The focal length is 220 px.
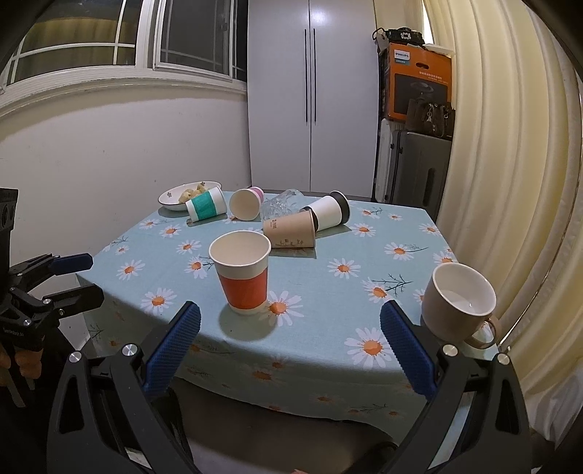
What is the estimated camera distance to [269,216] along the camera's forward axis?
0.453m

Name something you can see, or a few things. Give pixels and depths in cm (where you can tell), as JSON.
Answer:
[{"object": "teal cup", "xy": [206, 208], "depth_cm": 50.4}, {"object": "table", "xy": [120, 292], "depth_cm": 30.1}, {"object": "black-banded cup", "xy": [330, 212], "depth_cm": 44.5}, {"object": "glass", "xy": [279, 204]}, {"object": "kraft cup", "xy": [292, 232], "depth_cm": 38.1}]

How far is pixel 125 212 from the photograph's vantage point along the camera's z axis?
719mm

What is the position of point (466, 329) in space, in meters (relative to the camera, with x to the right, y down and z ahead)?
(0.205, 0.100, 0.182)

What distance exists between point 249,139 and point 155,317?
1.687 m

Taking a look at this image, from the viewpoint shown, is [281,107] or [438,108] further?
[281,107]

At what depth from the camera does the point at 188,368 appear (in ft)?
1.119

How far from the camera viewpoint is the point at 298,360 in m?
0.225

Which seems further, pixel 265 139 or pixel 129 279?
pixel 265 139

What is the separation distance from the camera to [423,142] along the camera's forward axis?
3.093 ft

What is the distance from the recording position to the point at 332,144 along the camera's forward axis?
1.549 meters

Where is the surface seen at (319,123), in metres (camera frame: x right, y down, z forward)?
(0.226, -0.883, 1.486)

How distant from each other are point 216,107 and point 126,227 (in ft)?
3.088

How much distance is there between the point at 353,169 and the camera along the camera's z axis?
5.249ft

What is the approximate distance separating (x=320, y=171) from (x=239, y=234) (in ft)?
5.017

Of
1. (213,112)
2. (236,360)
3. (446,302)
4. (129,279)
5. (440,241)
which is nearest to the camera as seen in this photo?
(446,302)

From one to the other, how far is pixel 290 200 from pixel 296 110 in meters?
1.358

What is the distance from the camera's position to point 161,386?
6.1 centimetres
